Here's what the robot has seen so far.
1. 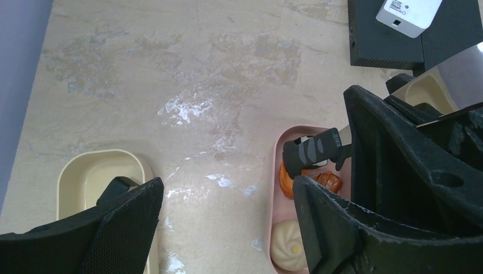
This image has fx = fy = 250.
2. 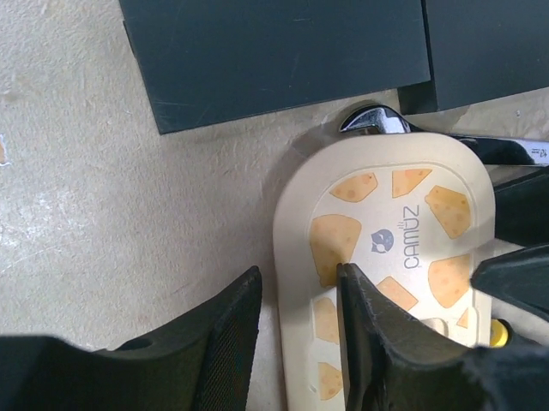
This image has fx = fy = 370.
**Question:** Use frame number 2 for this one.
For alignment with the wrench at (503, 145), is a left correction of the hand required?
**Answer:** no

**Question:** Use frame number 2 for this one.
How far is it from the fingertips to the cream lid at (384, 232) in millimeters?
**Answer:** 37 millimetres

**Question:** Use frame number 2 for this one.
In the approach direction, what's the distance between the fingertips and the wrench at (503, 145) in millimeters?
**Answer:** 70 millimetres

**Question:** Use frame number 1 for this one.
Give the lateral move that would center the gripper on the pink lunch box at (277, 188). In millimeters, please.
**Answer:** right: 52 millimetres

